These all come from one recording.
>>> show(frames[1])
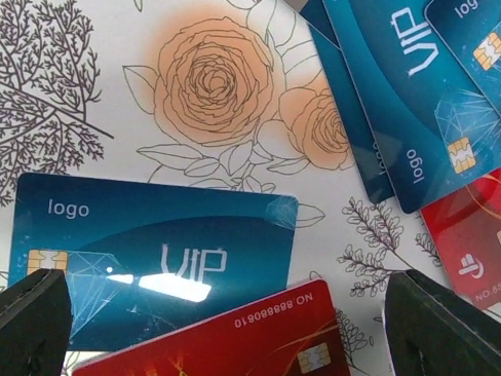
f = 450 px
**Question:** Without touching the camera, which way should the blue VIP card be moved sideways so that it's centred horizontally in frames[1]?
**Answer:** Right

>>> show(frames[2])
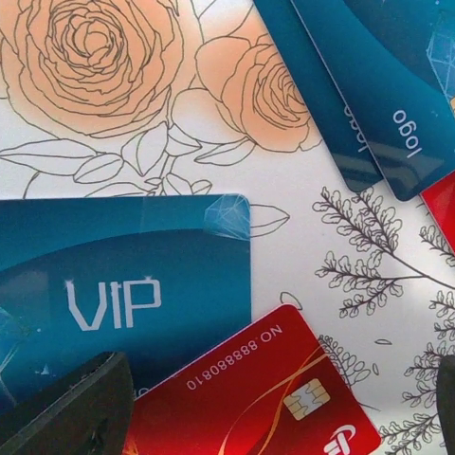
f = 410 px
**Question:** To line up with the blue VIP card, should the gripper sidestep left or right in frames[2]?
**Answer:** Right

